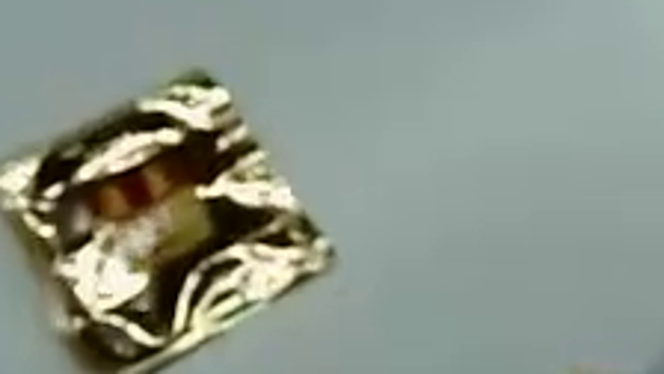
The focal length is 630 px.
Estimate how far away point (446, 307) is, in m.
0.137
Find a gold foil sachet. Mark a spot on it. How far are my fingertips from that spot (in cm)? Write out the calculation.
Where the fingertips would meet: at (244, 362), depth: about 12.4 cm
Gold foil sachet: at (158, 221), depth: about 14.4 cm
Forward = object depth - fingertip depth = 14.4 - 12.4 = 2.0 cm
Right of the fingertips: about -2.0 cm
Down from the fingertips: about -2.7 cm
Distance = sqrt(forward^2 + right^2 + down^2) = sqrt(2.0^2 + (-2.0)^2 + (-2.7)^2) = 3.9 cm
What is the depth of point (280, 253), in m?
0.142
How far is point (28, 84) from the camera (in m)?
0.162
